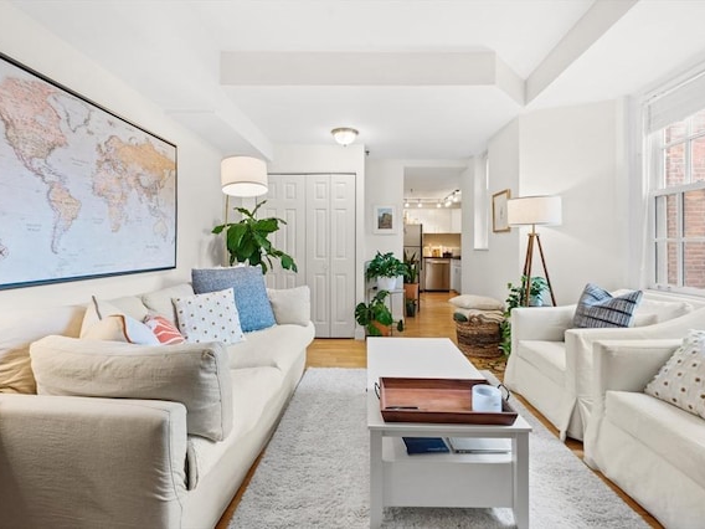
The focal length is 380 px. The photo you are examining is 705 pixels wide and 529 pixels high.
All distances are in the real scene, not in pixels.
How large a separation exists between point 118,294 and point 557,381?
110 inches

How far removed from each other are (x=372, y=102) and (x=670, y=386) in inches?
116

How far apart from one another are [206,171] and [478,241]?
3.61m

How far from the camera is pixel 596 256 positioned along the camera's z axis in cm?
350

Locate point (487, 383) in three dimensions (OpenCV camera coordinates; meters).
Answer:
(0.66, 0.58, 1.84)

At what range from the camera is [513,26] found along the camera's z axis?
2733mm

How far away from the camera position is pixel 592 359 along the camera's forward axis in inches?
75.1

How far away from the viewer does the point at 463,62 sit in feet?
10.1

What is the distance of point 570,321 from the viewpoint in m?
2.76

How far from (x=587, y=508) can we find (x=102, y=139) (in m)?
3.06

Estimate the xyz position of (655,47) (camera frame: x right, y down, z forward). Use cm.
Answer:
(203, -145, 251)

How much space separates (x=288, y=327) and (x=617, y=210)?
3057 mm

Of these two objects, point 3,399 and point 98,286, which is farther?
point 98,286

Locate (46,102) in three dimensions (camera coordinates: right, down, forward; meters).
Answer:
(-1.46, -0.77, 1.86)

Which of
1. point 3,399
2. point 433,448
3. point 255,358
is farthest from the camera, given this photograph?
point 255,358

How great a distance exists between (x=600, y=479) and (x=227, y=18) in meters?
3.52

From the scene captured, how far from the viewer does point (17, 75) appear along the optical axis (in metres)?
1.71

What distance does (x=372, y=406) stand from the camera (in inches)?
63.6

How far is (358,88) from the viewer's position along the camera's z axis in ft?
10.4

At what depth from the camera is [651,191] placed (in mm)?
3093

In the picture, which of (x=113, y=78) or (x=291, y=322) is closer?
(x=113, y=78)

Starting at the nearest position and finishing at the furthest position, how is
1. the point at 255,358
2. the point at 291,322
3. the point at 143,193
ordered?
the point at 255,358 → the point at 143,193 → the point at 291,322

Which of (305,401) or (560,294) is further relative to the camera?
(560,294)
